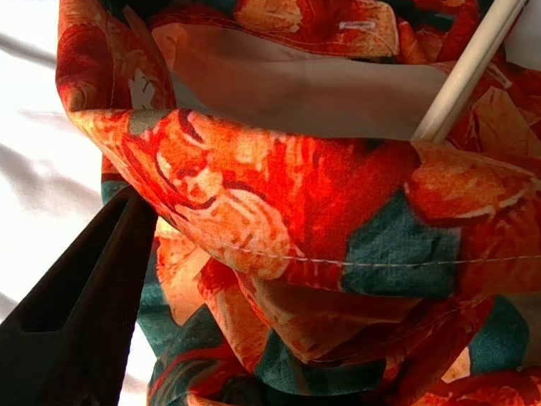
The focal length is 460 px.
From the lens, the point at [26, 195] is about ten inches away.
The distance of the point at [28, 163] from the point at [513, 312] is about ten inches.
The distance from the camera to the point at [63, 222] is nine inches.
The point at [513, 312] lies at roughly six inches from the camera.
